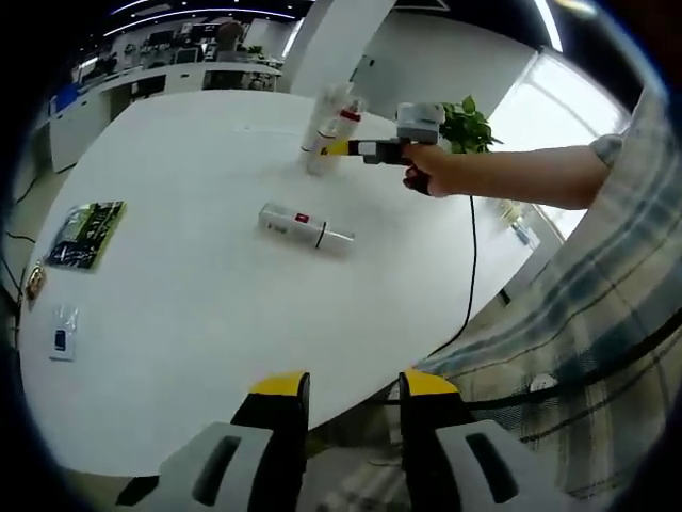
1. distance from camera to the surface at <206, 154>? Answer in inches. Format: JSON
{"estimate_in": 12.4}
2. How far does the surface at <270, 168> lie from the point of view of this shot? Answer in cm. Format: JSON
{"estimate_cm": 35.5}
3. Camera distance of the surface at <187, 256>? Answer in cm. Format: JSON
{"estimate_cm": 20.0}
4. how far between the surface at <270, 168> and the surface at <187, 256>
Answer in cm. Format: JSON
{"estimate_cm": 23.1}
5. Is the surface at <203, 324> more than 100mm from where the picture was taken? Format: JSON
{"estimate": true}
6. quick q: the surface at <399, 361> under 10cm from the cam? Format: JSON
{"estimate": false}
